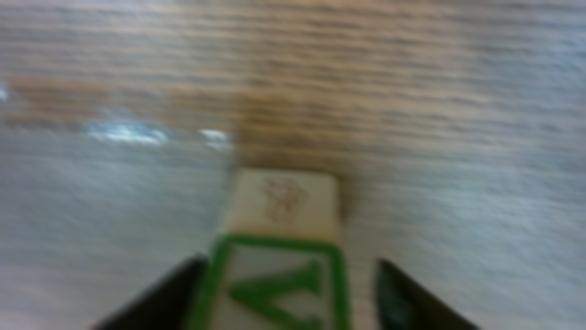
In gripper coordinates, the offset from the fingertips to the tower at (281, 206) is 2 millimetres left, 26 millimetres up and 2 millimetres back.
